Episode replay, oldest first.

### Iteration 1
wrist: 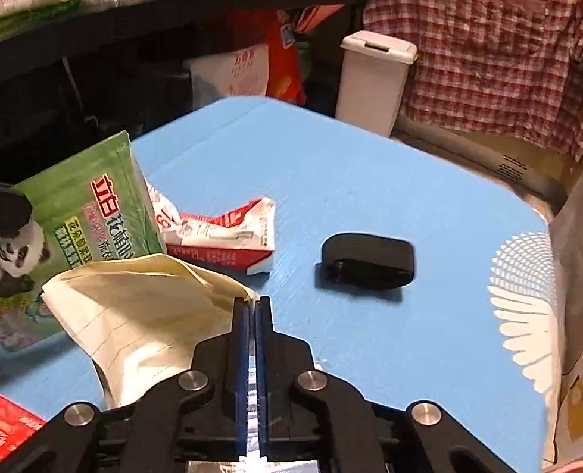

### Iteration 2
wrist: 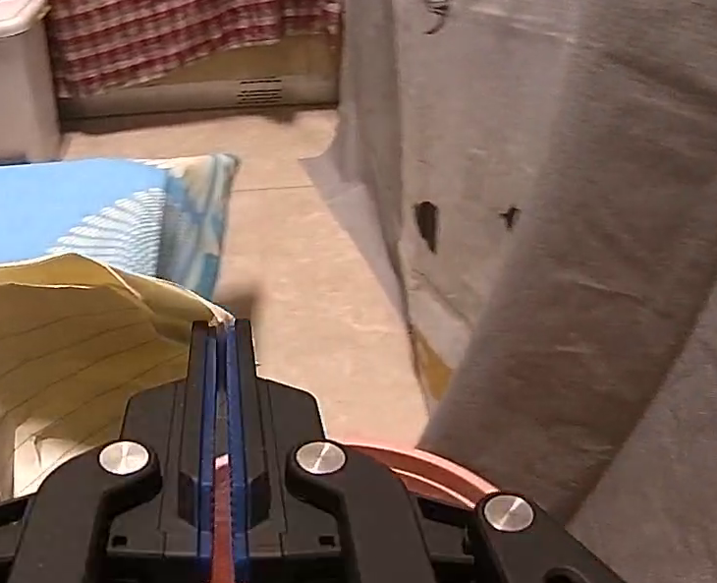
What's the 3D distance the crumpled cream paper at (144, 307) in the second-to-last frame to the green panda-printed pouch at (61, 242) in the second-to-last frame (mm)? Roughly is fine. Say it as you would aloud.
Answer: seventy-six millimetres
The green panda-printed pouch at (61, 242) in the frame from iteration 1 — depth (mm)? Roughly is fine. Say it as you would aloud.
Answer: one hundred fifty-three millimetres

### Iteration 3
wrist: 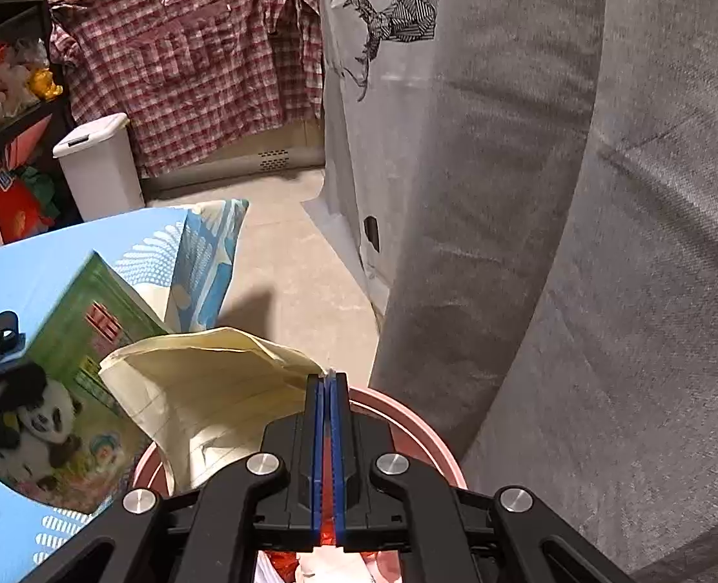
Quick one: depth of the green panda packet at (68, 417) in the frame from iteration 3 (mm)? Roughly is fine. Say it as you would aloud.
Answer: one hundred thirty-nine millimetres
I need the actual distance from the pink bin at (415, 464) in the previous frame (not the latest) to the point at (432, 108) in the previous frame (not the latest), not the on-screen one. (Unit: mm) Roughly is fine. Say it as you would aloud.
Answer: three hundred thirty-six millimetres
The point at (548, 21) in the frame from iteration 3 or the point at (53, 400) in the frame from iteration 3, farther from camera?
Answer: the point at (548, 21) in the frame from iteration 3
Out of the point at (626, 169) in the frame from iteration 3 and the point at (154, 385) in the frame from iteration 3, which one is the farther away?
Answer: the point at (626, 169) in the frame from iteration 3
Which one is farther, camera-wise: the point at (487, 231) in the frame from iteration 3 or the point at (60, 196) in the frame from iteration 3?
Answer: the point at (60, 196) in the frame from iteration 3
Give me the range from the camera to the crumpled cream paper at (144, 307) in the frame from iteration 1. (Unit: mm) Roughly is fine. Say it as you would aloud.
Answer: one hundred sixteen millimetres
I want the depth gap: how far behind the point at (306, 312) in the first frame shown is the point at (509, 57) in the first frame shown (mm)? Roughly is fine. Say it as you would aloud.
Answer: five hundred ninety-nine millimetres
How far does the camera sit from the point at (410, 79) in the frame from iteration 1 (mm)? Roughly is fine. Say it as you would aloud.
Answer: one thousand twenty-four millimetres
